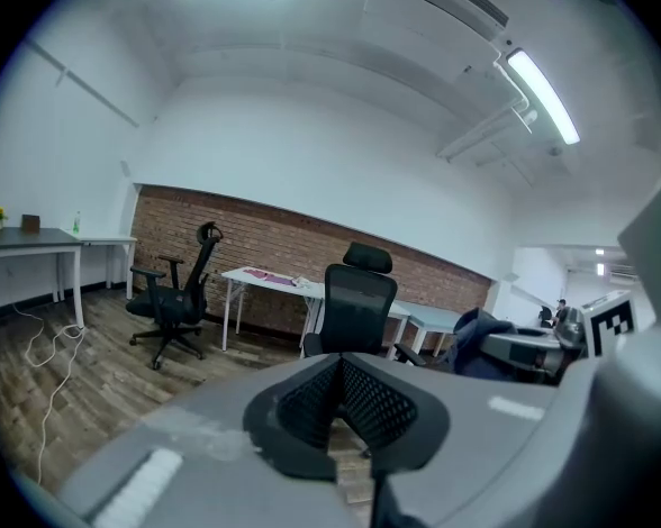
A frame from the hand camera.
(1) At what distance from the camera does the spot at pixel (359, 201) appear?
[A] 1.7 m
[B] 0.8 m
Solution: A
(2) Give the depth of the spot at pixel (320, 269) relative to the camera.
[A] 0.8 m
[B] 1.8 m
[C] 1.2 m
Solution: B
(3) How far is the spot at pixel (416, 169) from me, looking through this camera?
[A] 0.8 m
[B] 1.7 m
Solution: B
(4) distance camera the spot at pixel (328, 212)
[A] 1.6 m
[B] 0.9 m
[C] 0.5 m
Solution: A
